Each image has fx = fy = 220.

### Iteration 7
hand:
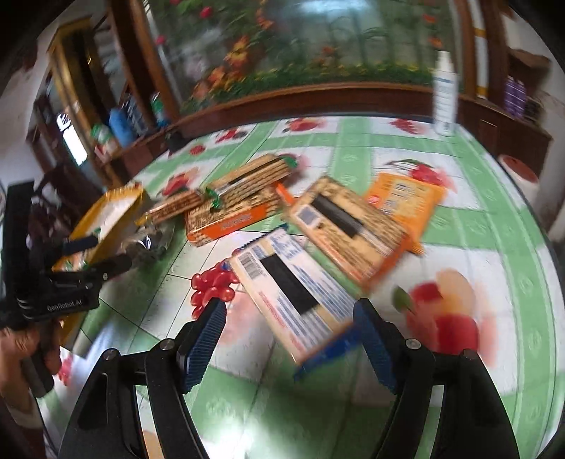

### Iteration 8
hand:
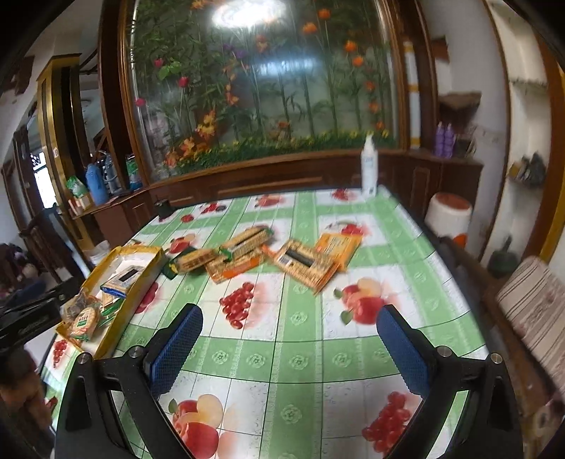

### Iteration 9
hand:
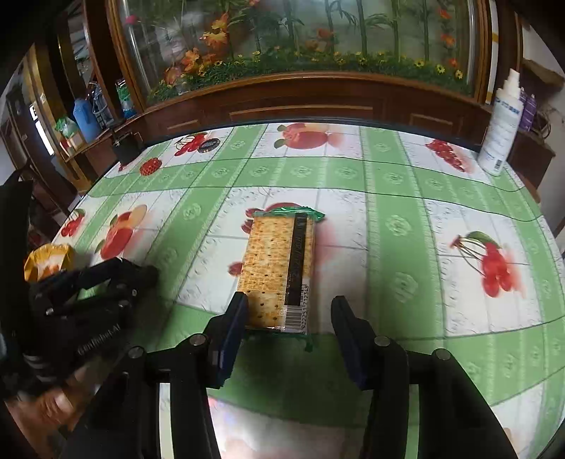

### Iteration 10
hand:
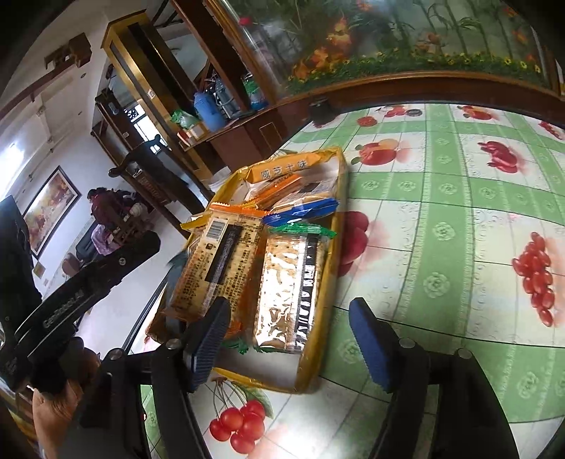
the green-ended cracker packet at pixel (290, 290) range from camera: 15.4cm.
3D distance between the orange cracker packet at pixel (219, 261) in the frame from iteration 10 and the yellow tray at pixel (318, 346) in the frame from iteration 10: 10.0cm.
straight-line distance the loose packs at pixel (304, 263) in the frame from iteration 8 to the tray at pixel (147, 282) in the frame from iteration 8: 30.5cm.
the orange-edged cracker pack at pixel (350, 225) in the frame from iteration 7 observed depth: 16.2cm.
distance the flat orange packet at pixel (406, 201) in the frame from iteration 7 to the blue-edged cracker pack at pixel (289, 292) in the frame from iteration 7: 13.5cm.
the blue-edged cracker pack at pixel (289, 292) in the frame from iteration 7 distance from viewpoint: 14.4cm.
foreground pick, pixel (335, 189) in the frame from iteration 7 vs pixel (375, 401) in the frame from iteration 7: Pixel (375, 401) in the frame from iteration 7.
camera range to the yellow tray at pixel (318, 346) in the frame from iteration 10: 13.2cm.
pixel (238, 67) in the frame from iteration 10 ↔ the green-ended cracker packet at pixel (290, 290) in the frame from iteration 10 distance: 161.4cm.
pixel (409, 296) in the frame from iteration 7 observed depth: 14.0cm.
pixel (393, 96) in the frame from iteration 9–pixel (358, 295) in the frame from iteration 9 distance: 96.7cm.
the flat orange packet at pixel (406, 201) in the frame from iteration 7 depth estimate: 17.7cm.
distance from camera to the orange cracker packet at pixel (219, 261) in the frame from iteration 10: 17.0cm.
